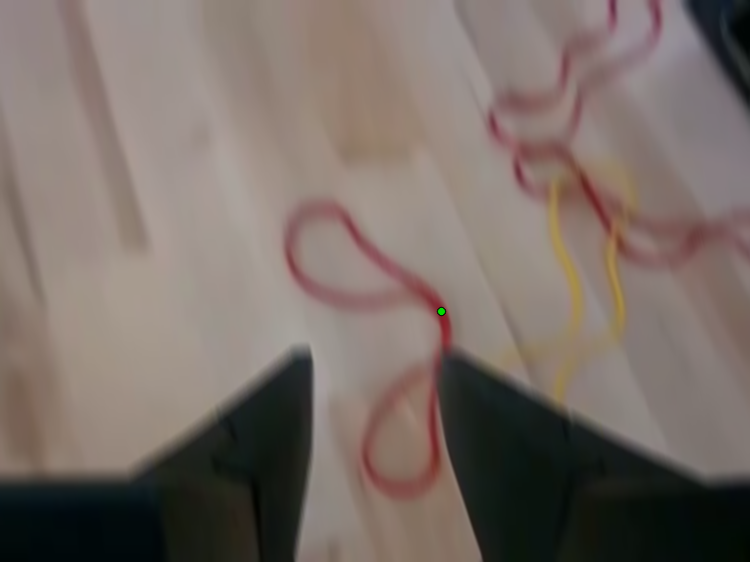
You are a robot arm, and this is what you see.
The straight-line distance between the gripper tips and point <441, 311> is 11.2 cm.
